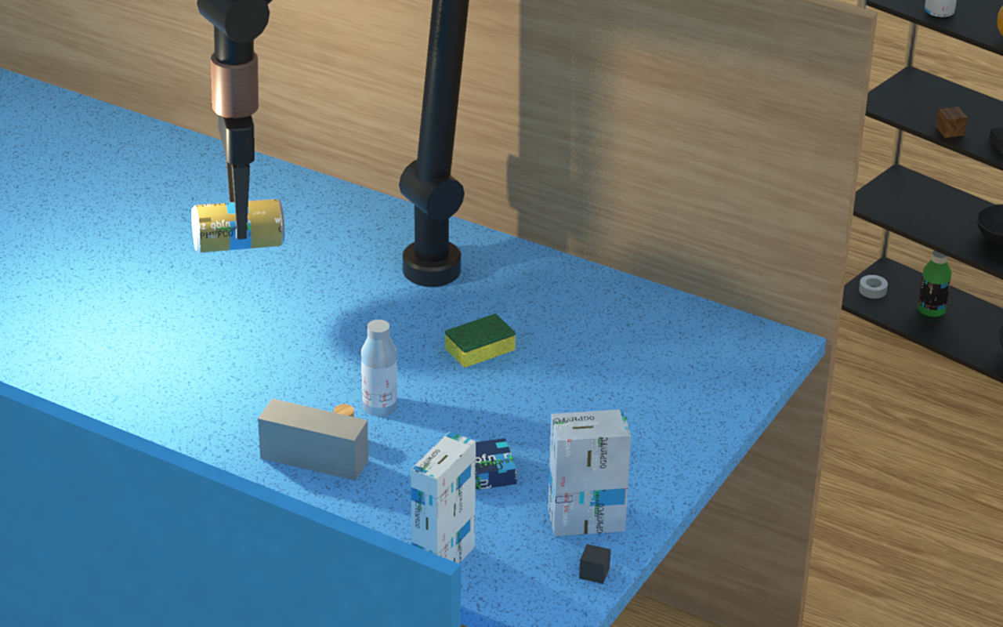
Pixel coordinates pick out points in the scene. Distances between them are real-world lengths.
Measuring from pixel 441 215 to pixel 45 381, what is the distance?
61.6cm

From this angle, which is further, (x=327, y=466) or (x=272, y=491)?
(x=327, y=466)

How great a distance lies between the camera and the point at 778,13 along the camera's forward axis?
10.128ft

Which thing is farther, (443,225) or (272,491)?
(443,225)

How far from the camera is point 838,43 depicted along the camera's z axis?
306.3 centimetres

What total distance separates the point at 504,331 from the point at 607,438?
43.8 cm

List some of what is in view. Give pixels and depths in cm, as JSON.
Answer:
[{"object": "bottle", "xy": [379, 371], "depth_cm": 311.1}, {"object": "block", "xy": [313, 439], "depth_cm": 302.5}]

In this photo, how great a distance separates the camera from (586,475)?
9.522 ft

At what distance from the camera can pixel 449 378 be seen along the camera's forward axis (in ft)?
10.600

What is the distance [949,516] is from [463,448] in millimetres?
1418

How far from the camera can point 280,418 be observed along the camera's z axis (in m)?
3.039

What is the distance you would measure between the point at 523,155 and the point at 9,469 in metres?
1.085

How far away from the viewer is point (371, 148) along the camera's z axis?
3592 mm

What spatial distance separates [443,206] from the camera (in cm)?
334.2

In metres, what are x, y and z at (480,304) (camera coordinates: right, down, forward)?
(-0.031, -0.013, 3.380)

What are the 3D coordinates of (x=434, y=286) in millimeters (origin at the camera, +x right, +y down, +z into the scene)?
(-100, -40, 3410)

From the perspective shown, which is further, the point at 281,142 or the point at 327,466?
the point at 281,142

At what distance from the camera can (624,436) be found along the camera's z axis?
9.429 ft
